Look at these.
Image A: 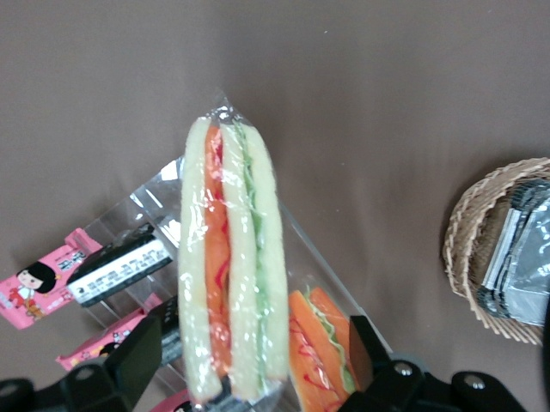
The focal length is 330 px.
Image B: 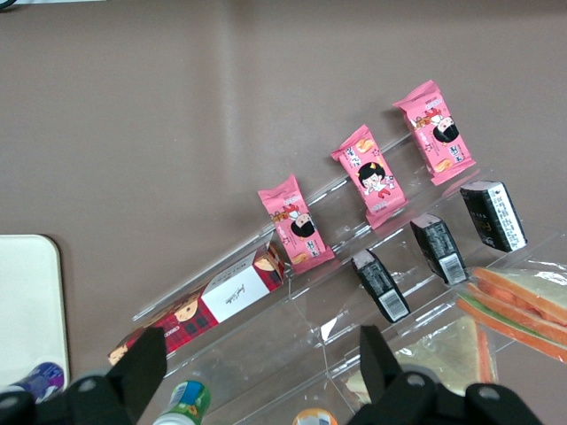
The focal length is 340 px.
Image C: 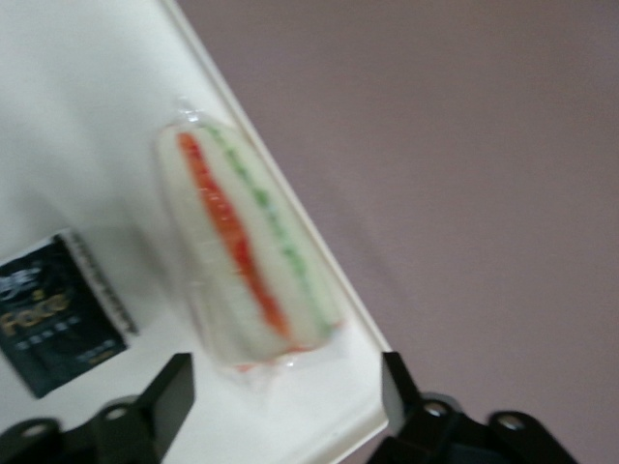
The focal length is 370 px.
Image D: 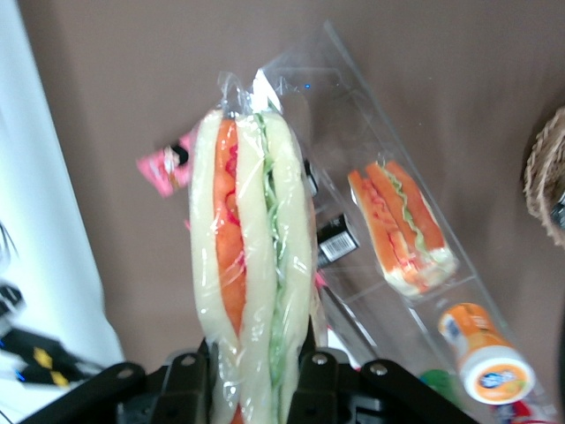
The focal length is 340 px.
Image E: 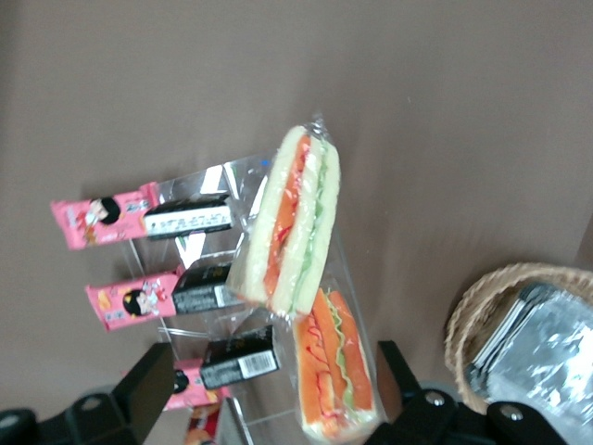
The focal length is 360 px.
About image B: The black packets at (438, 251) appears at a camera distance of 361 millimeters.
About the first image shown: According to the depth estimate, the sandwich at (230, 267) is 156 millimeters from the camera.
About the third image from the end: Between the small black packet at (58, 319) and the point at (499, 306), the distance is 289 millimeters.
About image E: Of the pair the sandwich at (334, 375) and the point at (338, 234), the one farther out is the point at (338, 234).
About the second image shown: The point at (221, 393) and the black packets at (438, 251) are 395 millimeters apart.
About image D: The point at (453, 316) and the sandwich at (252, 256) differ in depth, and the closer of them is the sandwich at (252, 256).
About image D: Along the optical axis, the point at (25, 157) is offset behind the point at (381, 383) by 391 millimeters.
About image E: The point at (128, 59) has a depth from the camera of 412 millimeters.
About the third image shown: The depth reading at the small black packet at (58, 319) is 193 millimeters.
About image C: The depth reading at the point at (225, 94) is 230 millimeters.
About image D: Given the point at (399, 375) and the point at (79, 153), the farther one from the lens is the point at (79, 153).
